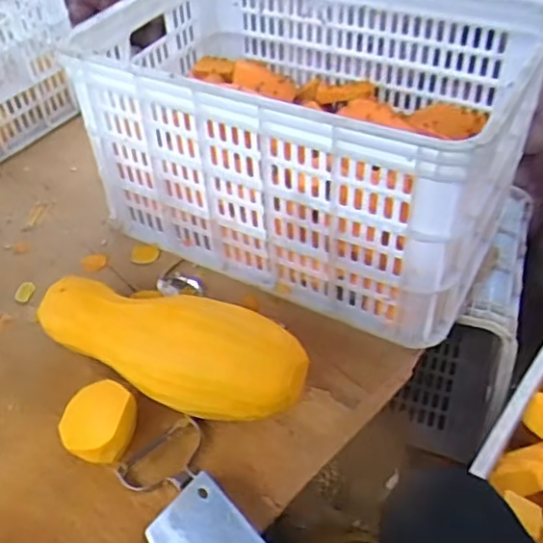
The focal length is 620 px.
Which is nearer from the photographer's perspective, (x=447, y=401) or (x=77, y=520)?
(x=77, y=520)

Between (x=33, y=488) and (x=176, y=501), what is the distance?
0.499 ft

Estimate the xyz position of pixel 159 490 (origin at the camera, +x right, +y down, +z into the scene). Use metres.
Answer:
(-0.107, 0.208, 0.596)

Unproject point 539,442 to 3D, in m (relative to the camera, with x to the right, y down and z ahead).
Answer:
(0.290, 0.185, 0.694)

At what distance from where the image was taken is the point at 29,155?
3.170 feet

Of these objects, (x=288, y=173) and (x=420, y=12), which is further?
(x=420, y=12)

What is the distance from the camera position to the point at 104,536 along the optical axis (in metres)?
0.577

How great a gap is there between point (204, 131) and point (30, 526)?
16.61 inches

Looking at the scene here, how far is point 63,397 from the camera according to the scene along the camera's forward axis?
0.681 meters

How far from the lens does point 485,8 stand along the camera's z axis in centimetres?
65.2

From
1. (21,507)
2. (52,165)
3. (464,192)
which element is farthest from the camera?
(52,165)

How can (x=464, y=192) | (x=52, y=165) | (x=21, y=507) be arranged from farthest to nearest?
(x=52, y=165), (x=21, y=507), (x=464, y=192)

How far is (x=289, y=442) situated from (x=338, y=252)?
7.96 inches

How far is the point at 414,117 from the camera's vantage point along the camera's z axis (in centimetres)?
73.9

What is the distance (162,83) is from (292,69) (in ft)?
0.953

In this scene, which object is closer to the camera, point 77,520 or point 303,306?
point 77,520

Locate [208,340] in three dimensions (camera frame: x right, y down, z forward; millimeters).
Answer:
(-60, 65, 593)

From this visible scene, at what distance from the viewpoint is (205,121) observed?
632 millimetres

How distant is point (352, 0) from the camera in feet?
2.379

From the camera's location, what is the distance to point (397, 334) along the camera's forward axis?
689mm

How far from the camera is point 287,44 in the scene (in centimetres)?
81.9

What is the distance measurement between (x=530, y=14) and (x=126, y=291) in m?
0.560

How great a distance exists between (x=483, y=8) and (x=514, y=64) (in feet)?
0.244
